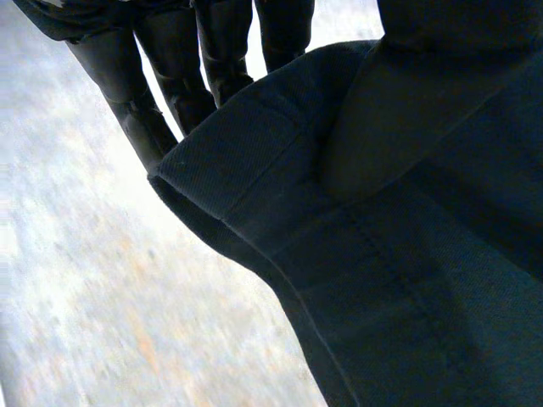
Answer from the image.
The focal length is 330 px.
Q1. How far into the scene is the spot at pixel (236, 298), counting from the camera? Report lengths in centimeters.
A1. 62.6 cm

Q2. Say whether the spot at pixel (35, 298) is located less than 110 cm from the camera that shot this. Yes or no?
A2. yes

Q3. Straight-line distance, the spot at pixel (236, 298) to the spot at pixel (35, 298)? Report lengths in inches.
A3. 14.7 in

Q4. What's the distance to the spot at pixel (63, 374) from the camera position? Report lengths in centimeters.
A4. 55.7 cm

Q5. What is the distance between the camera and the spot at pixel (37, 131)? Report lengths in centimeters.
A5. 77.2 cm

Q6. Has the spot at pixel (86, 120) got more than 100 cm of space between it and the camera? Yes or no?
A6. no

